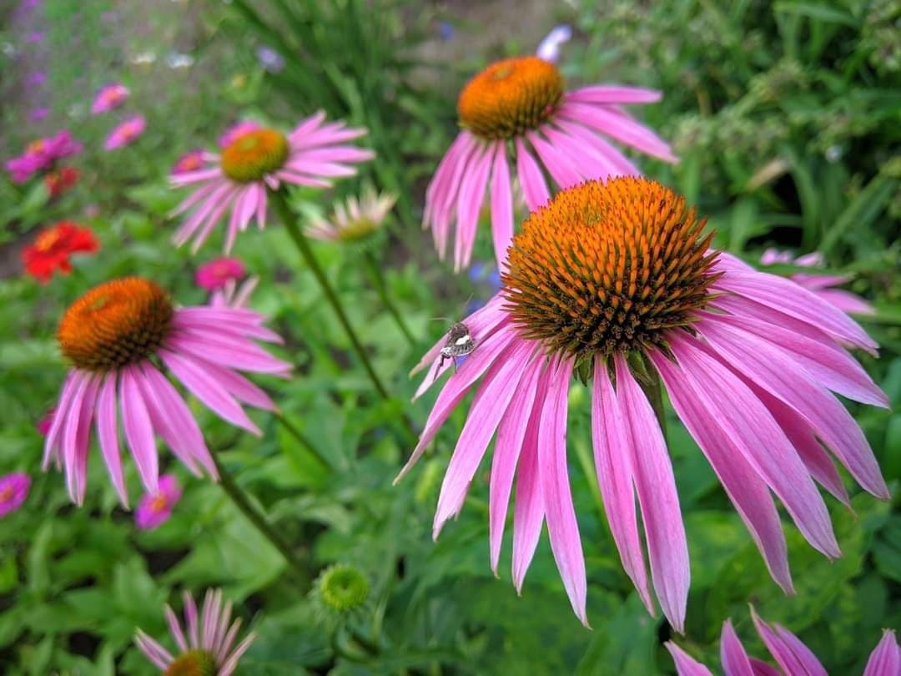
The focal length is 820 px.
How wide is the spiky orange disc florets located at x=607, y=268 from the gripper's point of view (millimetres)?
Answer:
34 millimetres
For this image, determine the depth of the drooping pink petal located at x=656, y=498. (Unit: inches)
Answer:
5.6 inches
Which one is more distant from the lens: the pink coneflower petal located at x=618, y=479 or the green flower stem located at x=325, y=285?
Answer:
the green flower stem
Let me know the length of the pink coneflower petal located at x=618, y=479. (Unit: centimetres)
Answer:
4.6 centimetres
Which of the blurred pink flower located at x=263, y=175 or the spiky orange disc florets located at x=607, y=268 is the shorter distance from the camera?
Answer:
the spiky orange disc florets
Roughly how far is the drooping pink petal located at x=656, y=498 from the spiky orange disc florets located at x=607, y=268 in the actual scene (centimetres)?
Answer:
4.6 centimetres
